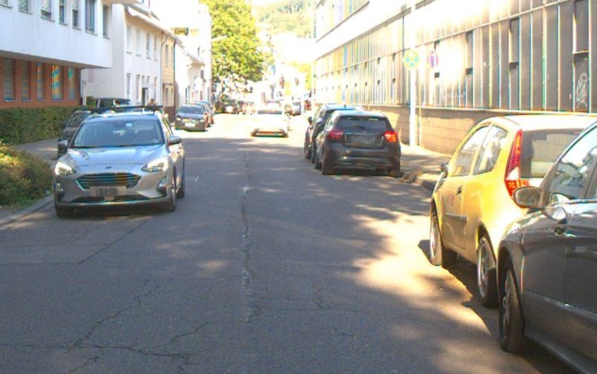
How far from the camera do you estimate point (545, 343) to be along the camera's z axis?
7.74m

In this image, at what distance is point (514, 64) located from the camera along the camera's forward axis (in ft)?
84.4

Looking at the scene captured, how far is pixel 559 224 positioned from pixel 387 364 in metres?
1.37

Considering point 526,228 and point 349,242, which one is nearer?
point 526,228

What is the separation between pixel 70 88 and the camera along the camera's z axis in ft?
185

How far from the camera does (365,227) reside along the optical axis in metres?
15.7

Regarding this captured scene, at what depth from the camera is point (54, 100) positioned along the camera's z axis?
53.0 metres

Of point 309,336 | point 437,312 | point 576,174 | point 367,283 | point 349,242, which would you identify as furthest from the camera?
point 349,242

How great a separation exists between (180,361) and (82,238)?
25.1 ft

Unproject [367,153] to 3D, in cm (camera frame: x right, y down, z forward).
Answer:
(156, -73, 2696)

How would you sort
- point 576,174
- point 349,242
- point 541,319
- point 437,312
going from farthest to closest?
point 349,242, point 437,312, point 541,319, point 576,174

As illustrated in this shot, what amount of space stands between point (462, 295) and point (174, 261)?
3390mm

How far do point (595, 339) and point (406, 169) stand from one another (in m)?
21.2

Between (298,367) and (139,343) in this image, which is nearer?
(298,367)

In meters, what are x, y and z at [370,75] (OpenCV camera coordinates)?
(3.26, -4.86, 54.30)

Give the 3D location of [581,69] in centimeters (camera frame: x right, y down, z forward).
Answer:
(490, -195, 2080)

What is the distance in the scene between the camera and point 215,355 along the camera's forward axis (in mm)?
7490

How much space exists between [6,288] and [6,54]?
3086 cm

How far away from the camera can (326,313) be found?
9116 mm

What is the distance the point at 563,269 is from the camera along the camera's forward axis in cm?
677

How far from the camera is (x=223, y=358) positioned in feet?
24.5

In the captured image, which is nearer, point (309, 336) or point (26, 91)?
point (309, 336)

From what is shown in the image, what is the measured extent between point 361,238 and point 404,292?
411 cm
